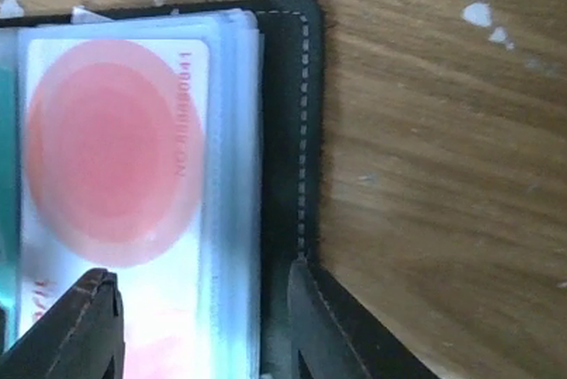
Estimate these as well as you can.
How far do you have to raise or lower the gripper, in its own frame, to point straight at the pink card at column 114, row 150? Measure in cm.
up 0.7 cm
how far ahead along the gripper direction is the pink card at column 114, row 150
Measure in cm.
3.9 cm
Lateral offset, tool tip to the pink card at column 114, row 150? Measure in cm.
left 2.1 cm
